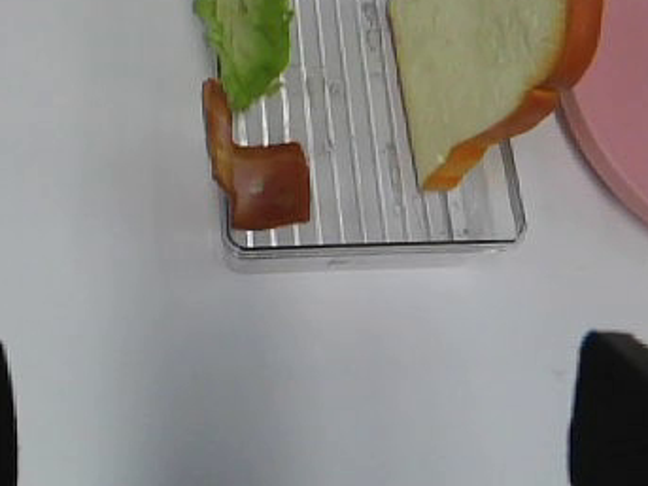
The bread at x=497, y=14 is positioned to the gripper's right.
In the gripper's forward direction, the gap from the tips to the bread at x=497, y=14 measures 0.289 m.
